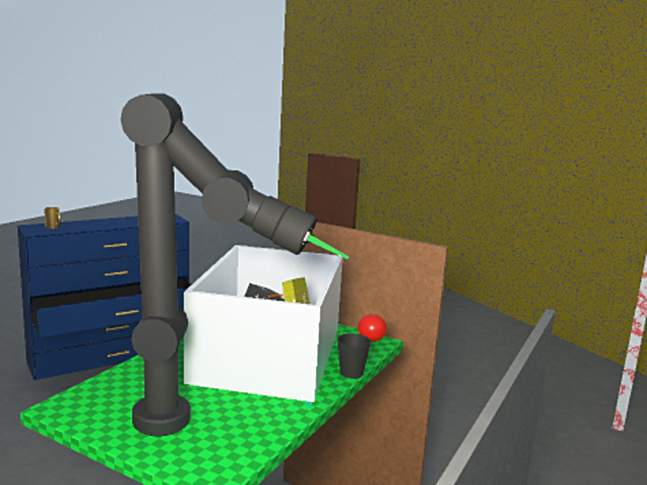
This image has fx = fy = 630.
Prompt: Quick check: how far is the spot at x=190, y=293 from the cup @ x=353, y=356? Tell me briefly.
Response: Approximately 0.41 meters.

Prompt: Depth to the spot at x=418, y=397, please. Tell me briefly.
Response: Approximately 2.05 meters.

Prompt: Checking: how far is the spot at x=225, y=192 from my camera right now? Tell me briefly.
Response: Close to 1.15 meters.

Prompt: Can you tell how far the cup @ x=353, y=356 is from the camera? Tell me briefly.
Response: Looks like 1.48 meters.

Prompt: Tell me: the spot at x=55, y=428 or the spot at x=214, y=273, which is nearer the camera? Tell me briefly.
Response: I'd say the spot at x=55, y=428.

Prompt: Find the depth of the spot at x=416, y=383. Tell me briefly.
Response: Depth: 2.05 meters.

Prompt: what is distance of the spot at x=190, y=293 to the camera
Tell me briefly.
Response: Roughly 1.36 meters.

